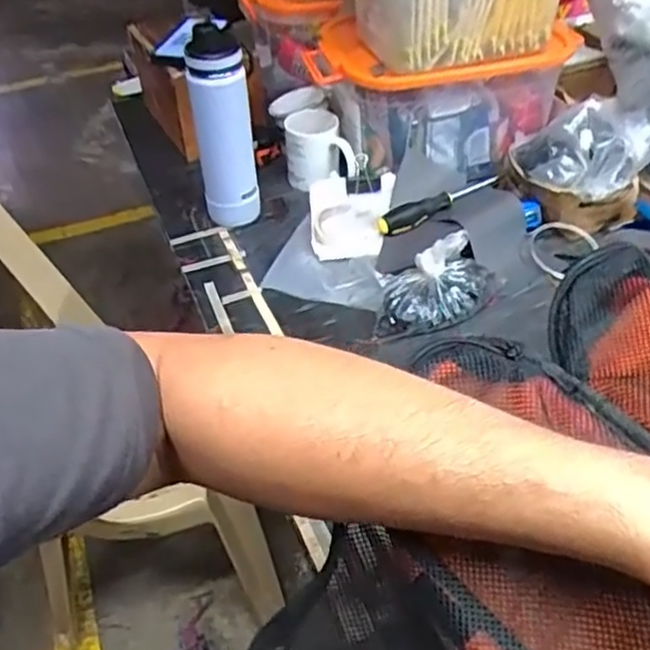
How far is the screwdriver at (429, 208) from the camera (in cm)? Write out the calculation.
Edges: (377, 229), (499, 177)
Real size parallel to the image plane ≈ 18.2 cm
Apparent size = sqrt((499 - 377)^2 + (229 - 177)^2) = 133 px
Focal length ≈ 670 px
Depth = focal length * real size / apparent size = 670 * 18.2 / 133 = 91.7 cm
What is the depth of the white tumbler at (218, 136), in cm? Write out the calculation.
Edges: (207, 20), (240, 227)
Real size parallel to the image plane ≈ 28.0 cm
Apparent size = sqrt((240 - 207)^2 + (227 - 20)^2) = 210 px
Depth = focal length * real size / apparent size = 670 * 28.0 / 210 = 89.3 cm
